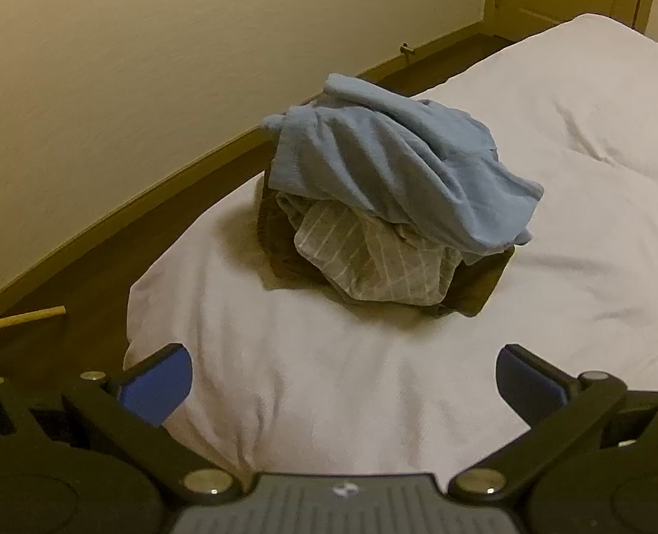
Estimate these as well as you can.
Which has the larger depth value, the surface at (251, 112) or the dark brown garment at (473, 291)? the surface at (251, 112)
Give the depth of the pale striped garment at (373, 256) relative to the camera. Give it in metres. 0.520 metres
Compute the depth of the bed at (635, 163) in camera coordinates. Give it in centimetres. 65.3 centimetres
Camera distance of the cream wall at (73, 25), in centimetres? 99.3 centimetres
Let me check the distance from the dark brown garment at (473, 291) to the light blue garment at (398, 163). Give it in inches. 6.5 inches
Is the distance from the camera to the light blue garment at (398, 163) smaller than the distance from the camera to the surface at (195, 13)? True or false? true
